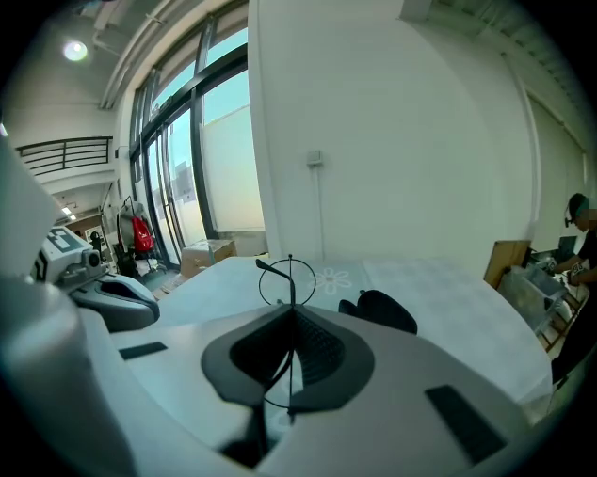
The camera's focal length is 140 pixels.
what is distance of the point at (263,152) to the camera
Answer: 776 millimeters.
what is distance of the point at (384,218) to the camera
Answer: 716 millimeters.
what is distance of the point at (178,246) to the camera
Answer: 1853 millimeters.
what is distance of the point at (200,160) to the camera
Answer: 1280 millimeters.
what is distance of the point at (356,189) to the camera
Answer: 717 millimeters.
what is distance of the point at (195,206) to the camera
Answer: 1510 millimeters.
